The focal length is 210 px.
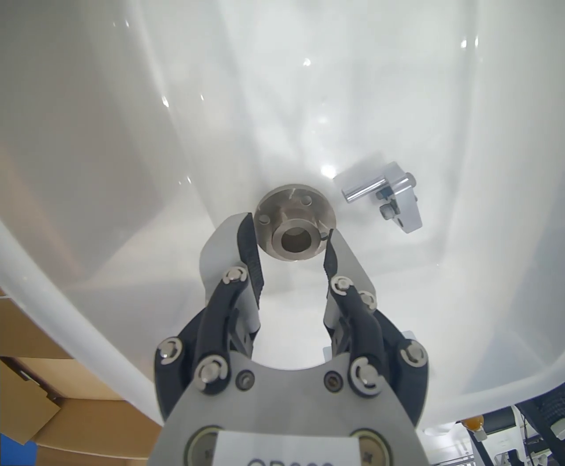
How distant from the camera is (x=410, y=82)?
0.360ft

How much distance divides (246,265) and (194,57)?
0.359 ft

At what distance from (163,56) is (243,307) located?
13.0cm

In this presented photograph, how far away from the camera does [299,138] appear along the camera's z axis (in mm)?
124

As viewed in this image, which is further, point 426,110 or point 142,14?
point 426,110

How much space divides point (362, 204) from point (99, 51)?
0.537ft

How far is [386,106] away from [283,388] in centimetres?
14.2

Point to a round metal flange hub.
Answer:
[293,227]

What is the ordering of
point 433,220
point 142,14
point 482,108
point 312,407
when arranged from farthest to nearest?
point 433,220
point 482,108
point 142,14
point 312,407

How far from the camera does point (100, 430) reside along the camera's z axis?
23.7 centimetres

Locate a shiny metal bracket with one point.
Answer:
(383, 198)

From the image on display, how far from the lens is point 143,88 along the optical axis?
0.105 metres

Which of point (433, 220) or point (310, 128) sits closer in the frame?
point (310, 128)

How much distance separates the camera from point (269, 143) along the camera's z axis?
0.410 ft

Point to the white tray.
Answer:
[66, 326]

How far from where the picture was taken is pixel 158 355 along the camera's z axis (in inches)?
2.77

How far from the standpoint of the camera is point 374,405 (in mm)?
54

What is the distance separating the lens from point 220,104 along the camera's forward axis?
0.374ft

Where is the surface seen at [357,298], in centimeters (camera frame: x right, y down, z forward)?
(3.1, 2.6, 8.4)

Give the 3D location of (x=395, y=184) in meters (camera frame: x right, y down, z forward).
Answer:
(0.065, -0.028, 0.116)
